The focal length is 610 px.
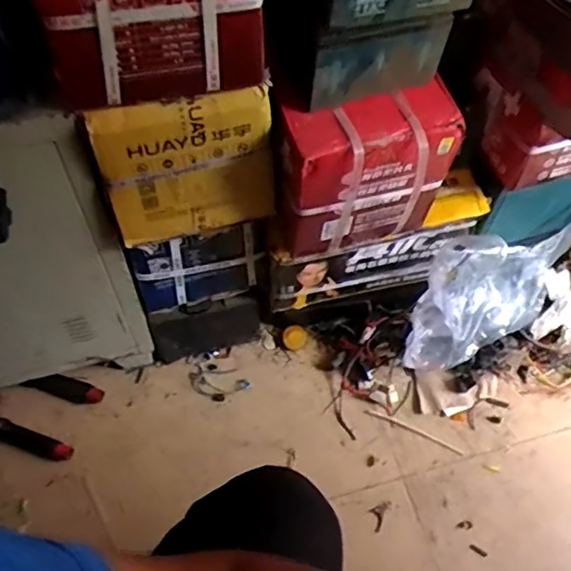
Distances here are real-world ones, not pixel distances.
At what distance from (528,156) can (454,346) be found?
1.047 feet

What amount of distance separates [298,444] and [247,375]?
0.142m

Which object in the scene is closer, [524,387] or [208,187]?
[208,187]

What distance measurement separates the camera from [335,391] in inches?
39.65

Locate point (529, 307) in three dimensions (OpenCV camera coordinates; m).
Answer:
(0.395, 0.035, 0.979)

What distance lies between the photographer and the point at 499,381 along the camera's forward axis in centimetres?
101.7

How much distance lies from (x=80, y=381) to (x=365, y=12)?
2.358ft

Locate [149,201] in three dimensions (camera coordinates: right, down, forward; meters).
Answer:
(-0.150, -0.093, 0.671)

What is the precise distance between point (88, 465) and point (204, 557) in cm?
65.5

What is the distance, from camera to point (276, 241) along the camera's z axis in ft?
2.763

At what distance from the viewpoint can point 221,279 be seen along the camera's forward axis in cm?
88.1

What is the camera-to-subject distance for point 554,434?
98.1 centimetres

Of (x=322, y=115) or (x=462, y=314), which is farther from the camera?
(x=462, y=314)

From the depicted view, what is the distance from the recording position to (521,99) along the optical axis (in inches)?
29.32

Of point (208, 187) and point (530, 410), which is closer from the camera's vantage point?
point (208, 187)

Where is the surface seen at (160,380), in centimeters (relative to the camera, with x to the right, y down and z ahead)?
(-20.9, 15.8, 101.3)

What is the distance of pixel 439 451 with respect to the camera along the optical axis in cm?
95.6

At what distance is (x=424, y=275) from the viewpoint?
97.1cm

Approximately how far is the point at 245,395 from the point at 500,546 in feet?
1.457

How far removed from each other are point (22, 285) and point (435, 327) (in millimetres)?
623

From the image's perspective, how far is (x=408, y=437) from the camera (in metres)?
0.969

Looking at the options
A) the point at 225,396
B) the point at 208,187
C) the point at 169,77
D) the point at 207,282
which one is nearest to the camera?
the point at 169,77

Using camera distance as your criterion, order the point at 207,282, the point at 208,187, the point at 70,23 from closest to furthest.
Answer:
the point at 70,23, the point at 208,187, the point at 207,282
